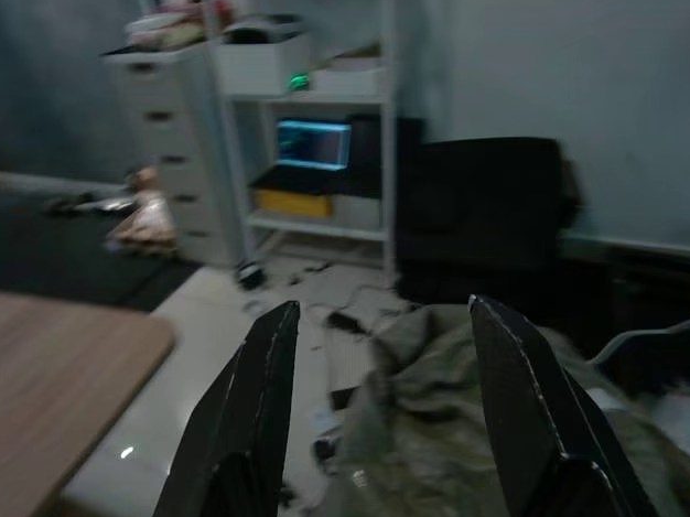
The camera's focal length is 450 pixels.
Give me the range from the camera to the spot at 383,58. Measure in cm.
Roughly 122 centimetres.
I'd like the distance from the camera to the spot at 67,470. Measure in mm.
Roughly 330 millimetres.
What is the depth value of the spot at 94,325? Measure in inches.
Roughly 18 inches.
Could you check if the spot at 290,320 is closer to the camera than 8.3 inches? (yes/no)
Yes.
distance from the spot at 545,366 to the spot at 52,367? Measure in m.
Roughly 0.46 metres.
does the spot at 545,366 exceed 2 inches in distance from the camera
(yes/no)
Yes.
